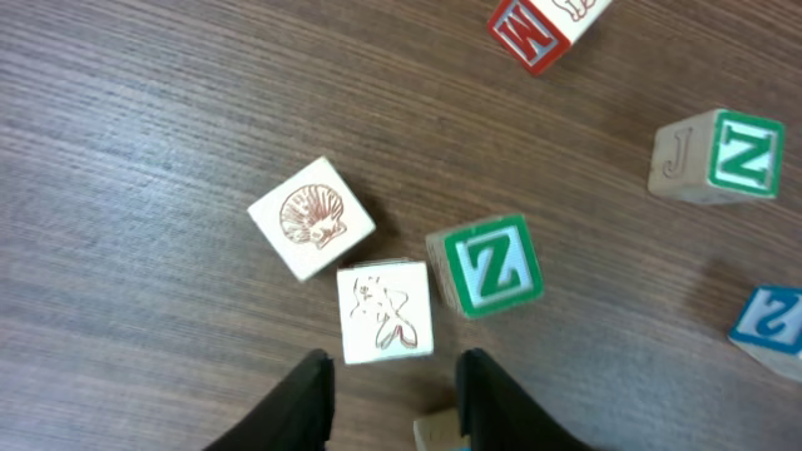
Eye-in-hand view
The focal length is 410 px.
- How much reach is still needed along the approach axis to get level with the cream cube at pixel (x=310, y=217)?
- 1.9 in
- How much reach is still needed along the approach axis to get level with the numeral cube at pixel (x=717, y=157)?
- 2.9 in
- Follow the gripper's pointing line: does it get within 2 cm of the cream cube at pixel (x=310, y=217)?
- no
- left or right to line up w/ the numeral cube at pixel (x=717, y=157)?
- right
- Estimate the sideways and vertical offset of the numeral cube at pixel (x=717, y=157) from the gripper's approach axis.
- 4.6 in right, 1.2 in up
